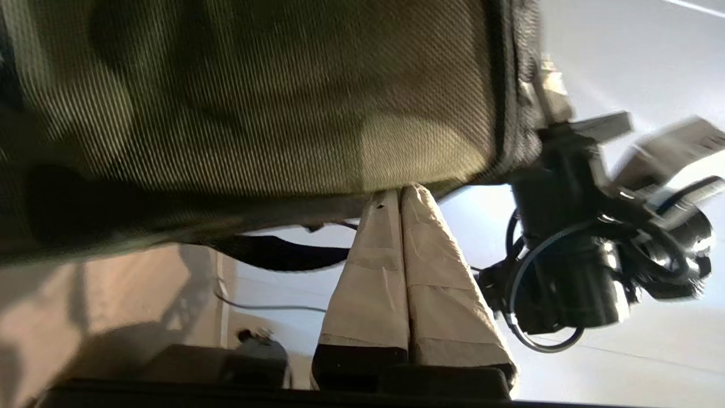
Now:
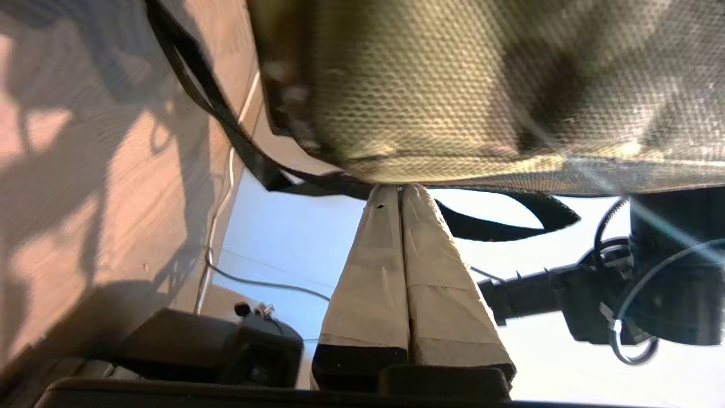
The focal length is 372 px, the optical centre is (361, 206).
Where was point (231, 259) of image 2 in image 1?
[249, 285]
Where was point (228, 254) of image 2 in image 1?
[245, 281]
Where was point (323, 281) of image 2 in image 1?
hidden
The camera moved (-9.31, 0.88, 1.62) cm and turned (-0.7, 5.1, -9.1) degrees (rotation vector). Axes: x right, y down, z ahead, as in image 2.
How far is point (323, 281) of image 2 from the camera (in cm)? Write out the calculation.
Same point in image 1: hidden, so can't triangulate
Depth by eye ~ 103.6 cm
